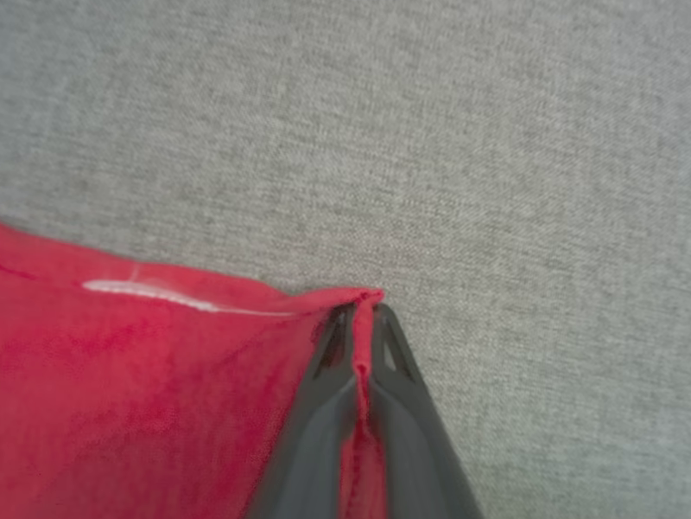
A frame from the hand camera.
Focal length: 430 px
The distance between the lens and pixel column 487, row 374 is 96 mm.
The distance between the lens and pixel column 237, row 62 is 98 mm.
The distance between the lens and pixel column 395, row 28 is 104 mm.
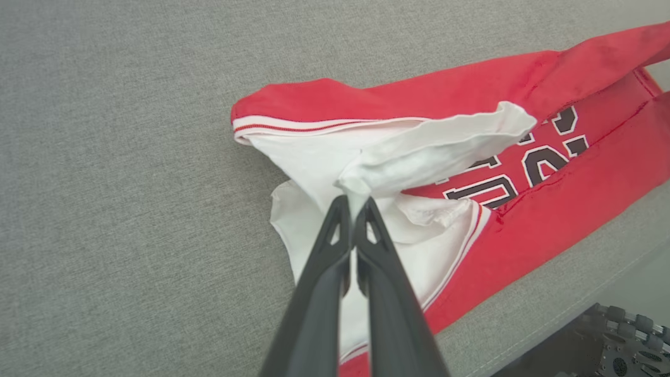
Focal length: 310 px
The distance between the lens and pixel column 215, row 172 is 201 mm.
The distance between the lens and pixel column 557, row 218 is 235 mm.
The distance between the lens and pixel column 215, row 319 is 177 mm.
